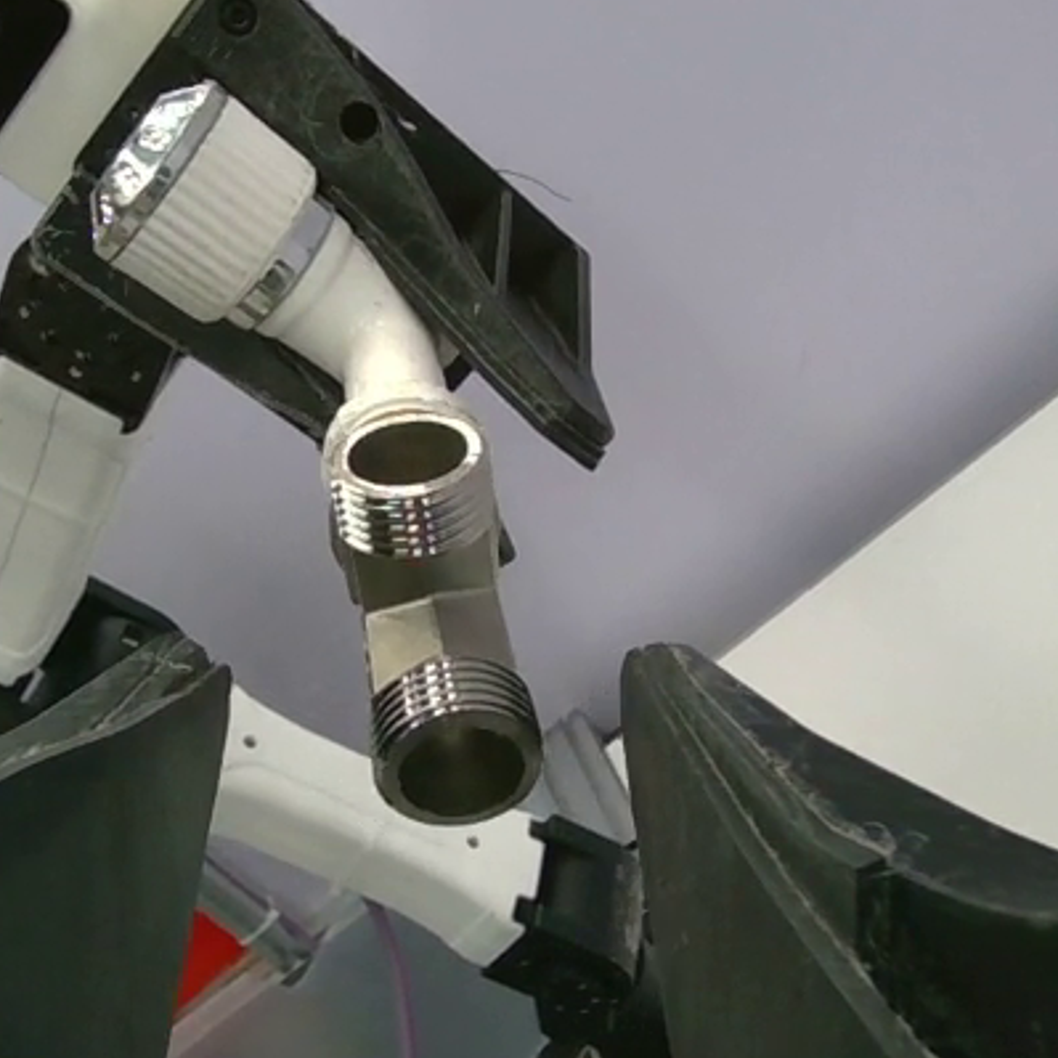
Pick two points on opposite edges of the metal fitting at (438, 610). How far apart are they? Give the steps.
True span ~ 1.8 cm
Edges: (365, 623), (498, 601)
Span in pixels = sqrt((498 - 365)**2 + (623 - 601)**2) = 135 px
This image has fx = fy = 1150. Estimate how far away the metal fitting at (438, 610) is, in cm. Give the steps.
Distance from the camera = focal length * true span / span in pixels = 1150 * 1.8 / 135 = 15.3 cm
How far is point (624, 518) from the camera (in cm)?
82.6
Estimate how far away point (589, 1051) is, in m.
0.63
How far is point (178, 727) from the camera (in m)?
0.13
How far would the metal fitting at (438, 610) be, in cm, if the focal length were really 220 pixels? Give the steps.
Distance from the camera = focal length * true span / span in pixels = 220 * 1.8 / 135 = 2.9 cm
